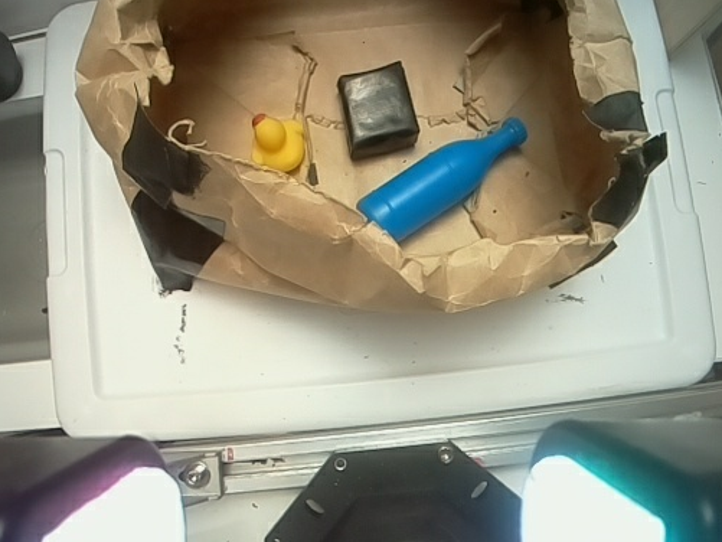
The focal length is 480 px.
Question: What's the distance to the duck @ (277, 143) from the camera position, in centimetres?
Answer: 28.2 cm

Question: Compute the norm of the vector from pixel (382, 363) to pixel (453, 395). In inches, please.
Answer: 1.9 in

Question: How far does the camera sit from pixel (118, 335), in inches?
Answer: 11.3 in

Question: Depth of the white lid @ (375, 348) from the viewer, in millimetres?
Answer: 291 mm

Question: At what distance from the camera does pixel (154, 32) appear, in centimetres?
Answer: 21.0 cm

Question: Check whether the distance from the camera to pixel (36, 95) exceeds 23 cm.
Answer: yep

